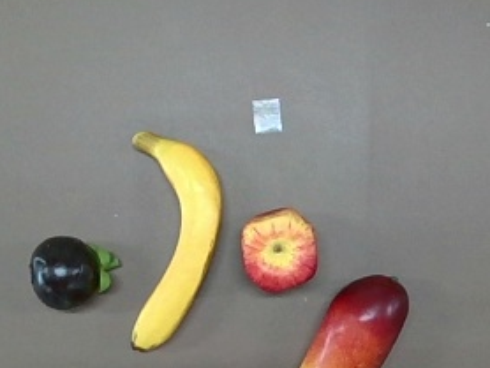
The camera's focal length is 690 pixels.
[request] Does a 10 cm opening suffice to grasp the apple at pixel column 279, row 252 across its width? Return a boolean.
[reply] True
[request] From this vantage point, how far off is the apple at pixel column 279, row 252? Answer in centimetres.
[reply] 55.5 cm.
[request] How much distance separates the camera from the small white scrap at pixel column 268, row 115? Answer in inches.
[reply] 24.1 in.
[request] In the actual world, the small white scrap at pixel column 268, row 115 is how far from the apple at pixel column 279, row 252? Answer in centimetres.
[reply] 13.3 cm.
